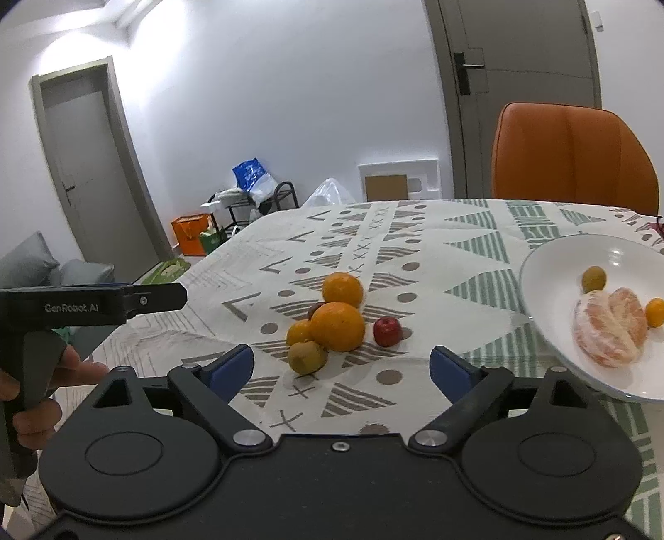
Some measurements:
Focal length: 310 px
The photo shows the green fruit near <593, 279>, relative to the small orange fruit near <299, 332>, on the right.
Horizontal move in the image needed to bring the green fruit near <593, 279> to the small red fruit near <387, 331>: left.
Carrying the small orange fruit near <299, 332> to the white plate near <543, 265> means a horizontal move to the right in the frame.
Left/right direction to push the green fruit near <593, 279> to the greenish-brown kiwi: left.
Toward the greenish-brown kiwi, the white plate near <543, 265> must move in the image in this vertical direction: down.
